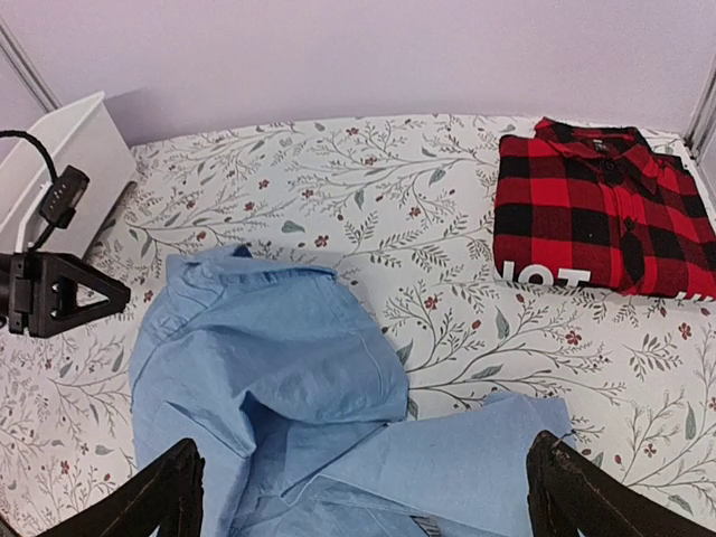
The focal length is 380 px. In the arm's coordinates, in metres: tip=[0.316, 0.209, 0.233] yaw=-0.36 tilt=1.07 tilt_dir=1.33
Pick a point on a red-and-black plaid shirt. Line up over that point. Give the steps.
Red-and-black plaid shirt: at (610, 213)
Spot straight below the gripper: (423, 486)
Offset right in the picture ≈ 0.208 m
Offset up in the picture ≈ 0.208 m
Picture right, in the arm's axes = (cos(yaw), sin(yaw)) = (cos(-0.36), sin(-0.36)) = (0.936, -0.352)
Picture up, in the arm's axes = (-sin(yaw), cos(yaw)) = (0.352, 0.936)
Move = offset right · picture right + offset up · picture up = 0.208 · (0.936, -0.352) + 0.208 · (0.352, 0.936) = (0.268, 0.121) m
New position = tip + move = (0.316, 0.209) + (0.268, 0.121) = (0.584, 0.330) m
Distance to move = √(0.268² + 0.121²) = 0.294 m
Already lined up (within 0.02 m)? 0.294 ≥ 0.02, so no
